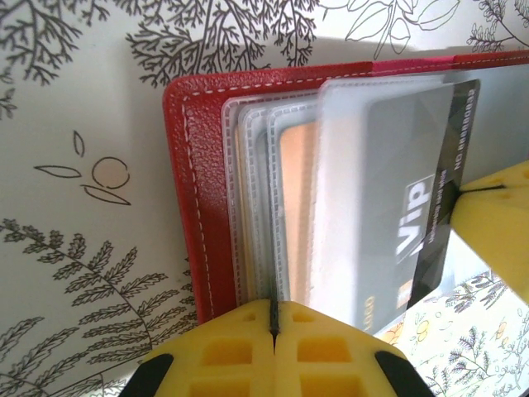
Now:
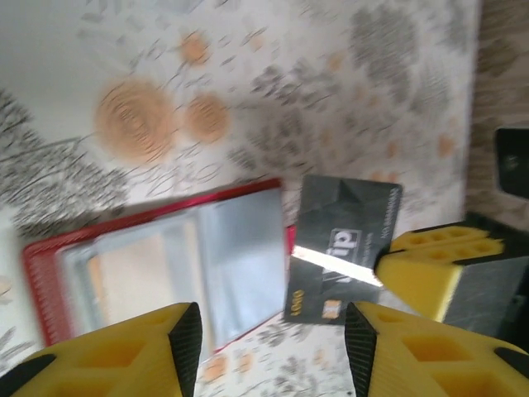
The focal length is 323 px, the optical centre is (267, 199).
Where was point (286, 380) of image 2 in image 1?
[461, 355]
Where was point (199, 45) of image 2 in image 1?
out of view
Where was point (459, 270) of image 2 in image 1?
out of view
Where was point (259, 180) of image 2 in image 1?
[502, 46]
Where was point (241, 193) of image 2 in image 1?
[481, 61]
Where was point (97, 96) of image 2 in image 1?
out of view
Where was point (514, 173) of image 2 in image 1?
out of view
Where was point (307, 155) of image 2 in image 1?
out of view
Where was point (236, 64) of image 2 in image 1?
out of view
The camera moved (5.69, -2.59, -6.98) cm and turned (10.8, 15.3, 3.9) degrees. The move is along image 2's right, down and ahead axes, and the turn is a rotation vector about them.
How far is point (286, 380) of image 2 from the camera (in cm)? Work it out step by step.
In image 1: (461, 355)
Lens distortion: small
Without the rotation = (461, 355) rotated by (-10.8, -15.3, -3.9) degrees = (383, 402)
Disparity in x = 383 - 286 = 97 px
Pixels from centre = 383 - 267 = 116 px
Depth = (focal length * move right - pixels from centre * move ahead) / disparity = (323 * 5.69 - 116 * (-6.98)) / 97 = (1837.87 - (-809.68)) / 97 = 2647.55 / 97 = 27.3 cm
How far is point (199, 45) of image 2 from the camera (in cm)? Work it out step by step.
In image 1: out of view, so can't triangulate
Depth by eye ~ 18.1 cm
